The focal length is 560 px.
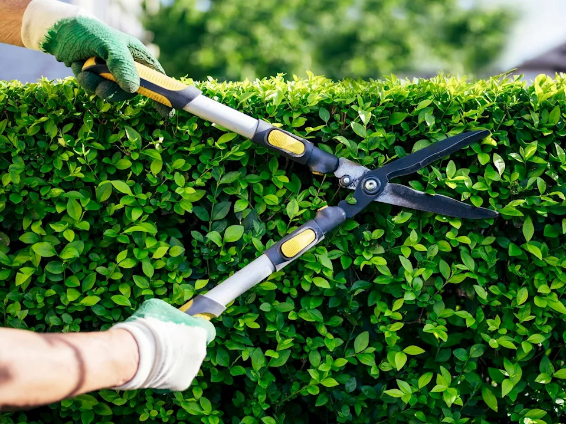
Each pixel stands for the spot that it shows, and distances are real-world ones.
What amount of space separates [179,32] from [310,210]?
100 ft

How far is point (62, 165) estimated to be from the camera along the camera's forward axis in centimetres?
235

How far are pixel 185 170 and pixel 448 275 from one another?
117cm

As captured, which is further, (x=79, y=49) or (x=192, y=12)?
(x=192, y=12)

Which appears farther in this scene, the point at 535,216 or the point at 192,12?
the point at 192,12

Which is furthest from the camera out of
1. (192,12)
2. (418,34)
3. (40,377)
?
(418,34)

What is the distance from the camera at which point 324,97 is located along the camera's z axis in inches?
91.1

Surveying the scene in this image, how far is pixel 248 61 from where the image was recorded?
29.2m

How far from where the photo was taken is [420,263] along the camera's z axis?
2.27 m

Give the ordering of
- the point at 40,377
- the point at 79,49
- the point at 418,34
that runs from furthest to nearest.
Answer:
1. the point at 418,34
2. the point at 79,49
3. the point at 40,377

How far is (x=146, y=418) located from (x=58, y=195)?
1.01 metres

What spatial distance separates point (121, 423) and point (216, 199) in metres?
1.09

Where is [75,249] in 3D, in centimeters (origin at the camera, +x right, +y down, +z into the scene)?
(-84, 15, 232)

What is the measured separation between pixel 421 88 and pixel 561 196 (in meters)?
0.73

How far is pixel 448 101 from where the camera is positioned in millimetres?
2277

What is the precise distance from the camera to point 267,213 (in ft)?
7.78

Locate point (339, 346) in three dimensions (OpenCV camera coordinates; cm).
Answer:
(24, 58, 239)

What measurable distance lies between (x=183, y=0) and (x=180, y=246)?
30707 millimetres

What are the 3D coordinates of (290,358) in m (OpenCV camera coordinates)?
(0.03, 0.64, 2.43)

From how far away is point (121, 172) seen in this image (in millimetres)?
2426

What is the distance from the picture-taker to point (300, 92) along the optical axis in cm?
236

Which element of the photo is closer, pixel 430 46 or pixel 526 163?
pixel 526 163

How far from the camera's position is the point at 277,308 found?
2.30 metres
